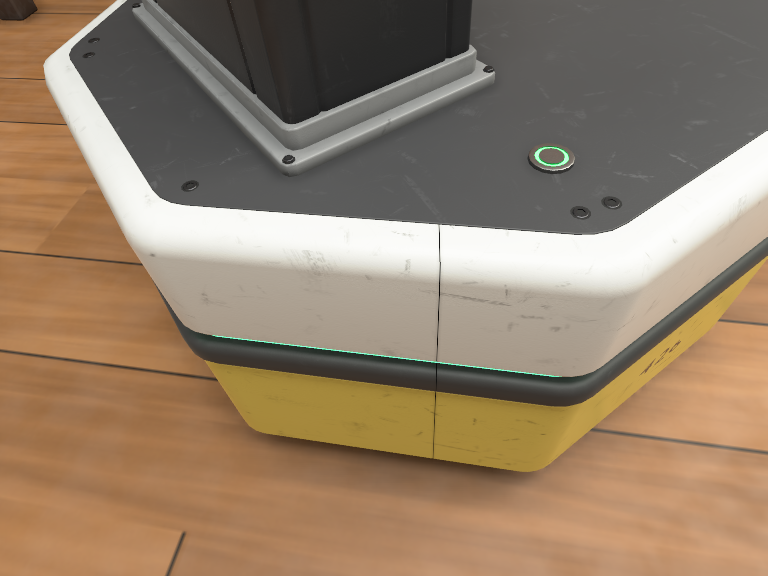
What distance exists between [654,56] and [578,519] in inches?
12.67

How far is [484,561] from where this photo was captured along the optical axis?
1.179ft

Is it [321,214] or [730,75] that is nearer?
[321,214]

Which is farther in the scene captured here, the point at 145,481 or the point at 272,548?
the point at 145,481

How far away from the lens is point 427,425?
326 mm

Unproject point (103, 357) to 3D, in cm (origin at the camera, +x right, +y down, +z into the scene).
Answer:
(-27.9, 6.9, 49.2)

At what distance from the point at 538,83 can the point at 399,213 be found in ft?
0.429

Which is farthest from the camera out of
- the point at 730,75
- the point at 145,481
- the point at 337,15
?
the point at 145,481

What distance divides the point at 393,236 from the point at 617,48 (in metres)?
0.204

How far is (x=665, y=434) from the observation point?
0.409 metres

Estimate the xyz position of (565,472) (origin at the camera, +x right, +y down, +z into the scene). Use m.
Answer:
(0.145, 0.147, 0.395)

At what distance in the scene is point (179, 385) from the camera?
0.467m

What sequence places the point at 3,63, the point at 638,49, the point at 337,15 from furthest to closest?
the point at 3,63 → the point at 638,49 → the point at 337,15

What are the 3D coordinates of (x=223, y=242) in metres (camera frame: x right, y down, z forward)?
(-0.072, -0.021, 0.223)

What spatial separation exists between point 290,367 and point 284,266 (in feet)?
0.286

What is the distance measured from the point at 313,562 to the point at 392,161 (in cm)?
29.8

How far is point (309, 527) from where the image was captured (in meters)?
0.381

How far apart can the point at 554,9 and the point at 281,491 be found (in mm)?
412

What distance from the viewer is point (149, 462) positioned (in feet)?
1.384

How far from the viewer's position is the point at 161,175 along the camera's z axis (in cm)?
24.9

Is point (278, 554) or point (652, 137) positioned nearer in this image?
point (652, 137)

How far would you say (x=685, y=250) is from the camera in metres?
0.211

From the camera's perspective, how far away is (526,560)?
35.8 centimetres
